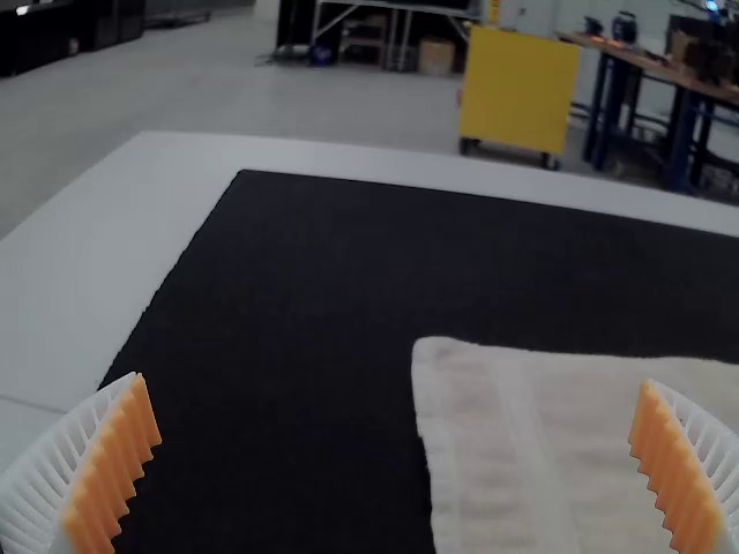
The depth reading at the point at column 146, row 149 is 38.4 inches.
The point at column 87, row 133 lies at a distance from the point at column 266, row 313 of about 184.9 inches.
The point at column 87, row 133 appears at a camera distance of 172.8 inches.
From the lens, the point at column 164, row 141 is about 40.4 inches away.
